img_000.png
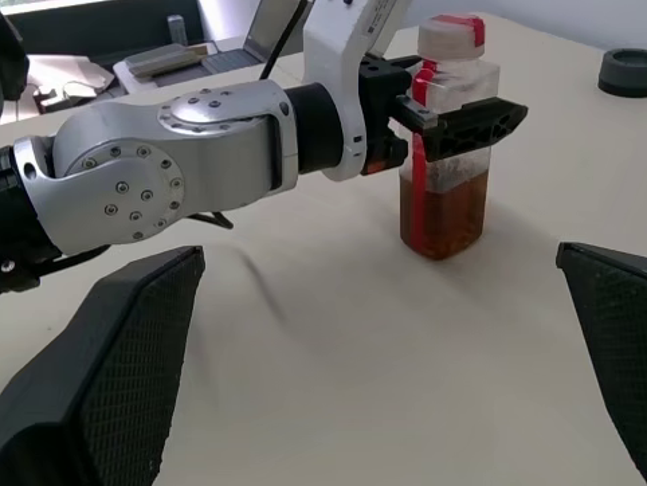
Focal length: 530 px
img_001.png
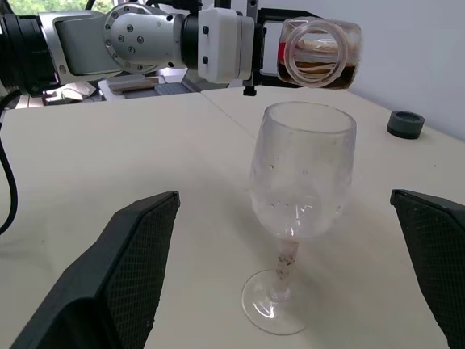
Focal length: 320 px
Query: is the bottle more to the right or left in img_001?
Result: right
